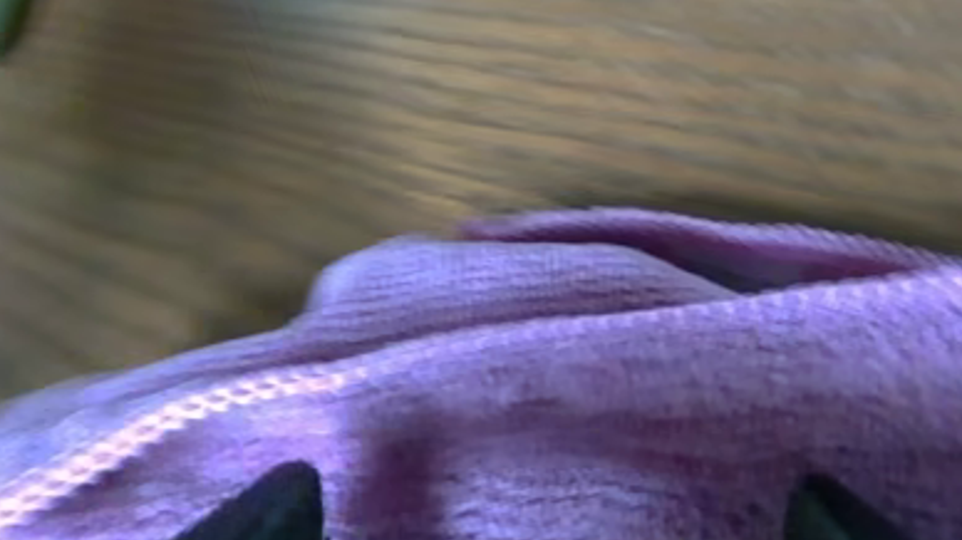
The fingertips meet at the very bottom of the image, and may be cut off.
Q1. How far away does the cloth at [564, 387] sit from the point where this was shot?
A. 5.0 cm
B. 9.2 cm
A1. B

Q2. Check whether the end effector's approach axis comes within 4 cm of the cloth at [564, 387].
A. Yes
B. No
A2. A

